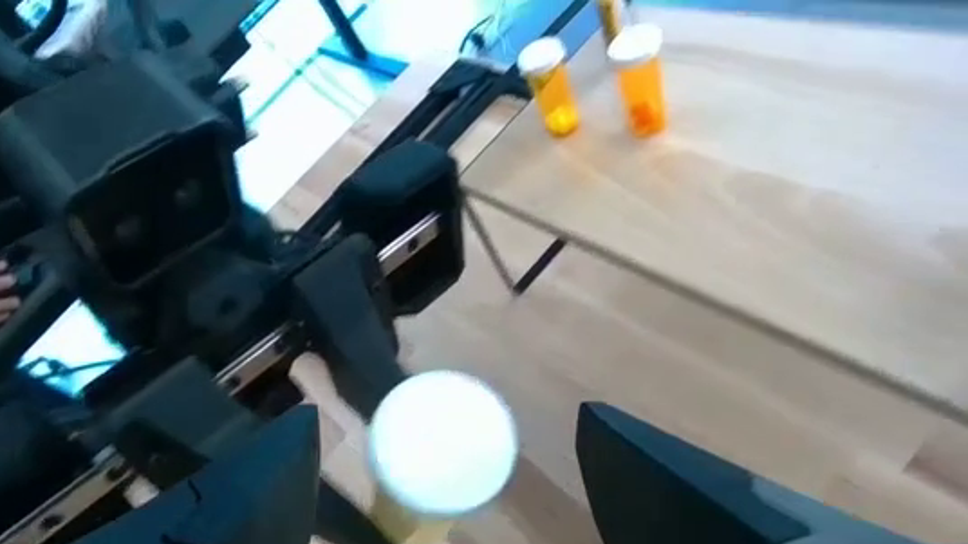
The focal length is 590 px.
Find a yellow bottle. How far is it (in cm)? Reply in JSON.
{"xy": [544, 55], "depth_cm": 36.1}
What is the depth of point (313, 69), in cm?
283.4
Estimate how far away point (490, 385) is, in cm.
49.9
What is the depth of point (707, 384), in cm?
41.8
